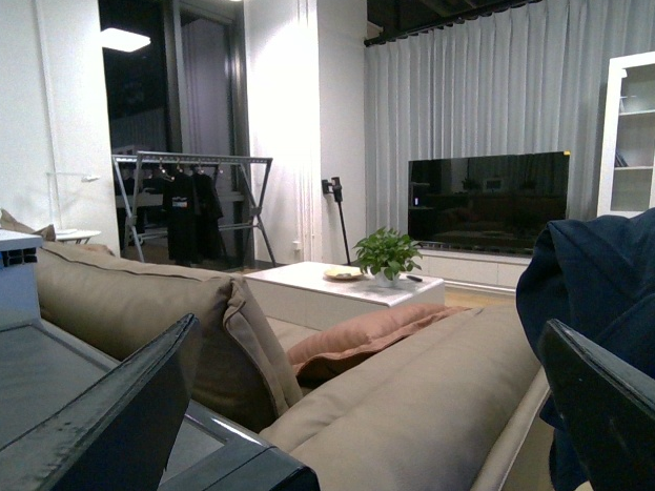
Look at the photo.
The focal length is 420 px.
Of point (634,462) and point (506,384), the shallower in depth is point (634,462).
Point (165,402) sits 8.2cm from the camera.
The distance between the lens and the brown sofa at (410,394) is 56.6cm.
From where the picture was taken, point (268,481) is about 23.8cm away.
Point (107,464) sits 6.5cm from the camera.
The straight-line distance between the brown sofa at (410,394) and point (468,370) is 15.0cm.
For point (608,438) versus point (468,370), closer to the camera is point (608,438).
